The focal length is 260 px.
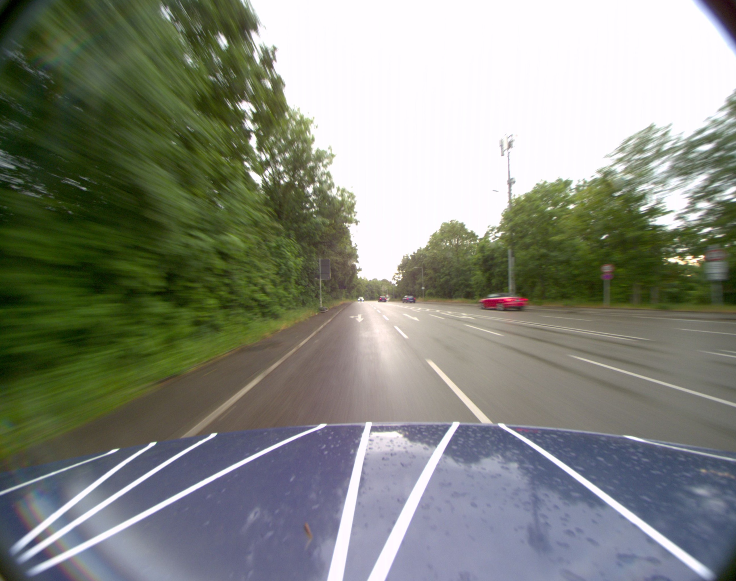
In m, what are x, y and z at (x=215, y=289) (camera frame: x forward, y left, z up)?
(6.91, 4.11, 0.10)

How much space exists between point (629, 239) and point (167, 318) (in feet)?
82.2

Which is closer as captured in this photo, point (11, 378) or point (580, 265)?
point (11, 378)

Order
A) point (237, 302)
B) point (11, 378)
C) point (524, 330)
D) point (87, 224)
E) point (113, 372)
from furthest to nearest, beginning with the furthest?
point (524, 330) > point (237, 302) > point (87, 224) > point (113, 372) > point (11, 378)

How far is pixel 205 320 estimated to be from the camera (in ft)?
22.7

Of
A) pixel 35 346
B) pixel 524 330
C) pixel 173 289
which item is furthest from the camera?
pixel 524 330

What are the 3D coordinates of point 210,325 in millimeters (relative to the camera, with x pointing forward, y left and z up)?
(6853, 4224, -862)

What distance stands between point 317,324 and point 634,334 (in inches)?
476

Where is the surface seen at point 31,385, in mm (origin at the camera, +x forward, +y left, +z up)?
(3567, 4669, -1266)

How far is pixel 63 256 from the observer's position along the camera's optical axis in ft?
11.5

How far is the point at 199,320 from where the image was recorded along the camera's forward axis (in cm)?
620

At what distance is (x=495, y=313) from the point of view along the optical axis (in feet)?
58.8

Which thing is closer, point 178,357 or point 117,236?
point 117,236

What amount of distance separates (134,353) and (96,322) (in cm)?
69

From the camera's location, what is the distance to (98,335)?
13.1 feet

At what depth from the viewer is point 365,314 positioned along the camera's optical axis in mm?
18797

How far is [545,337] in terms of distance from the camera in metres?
8.57

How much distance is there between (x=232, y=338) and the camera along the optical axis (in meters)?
7.22

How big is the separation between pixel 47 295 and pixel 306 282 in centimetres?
1675

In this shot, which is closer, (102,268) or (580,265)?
(102,268)

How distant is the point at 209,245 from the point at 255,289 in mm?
3616

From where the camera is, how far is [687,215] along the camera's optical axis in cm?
1508

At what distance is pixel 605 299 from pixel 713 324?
997cm
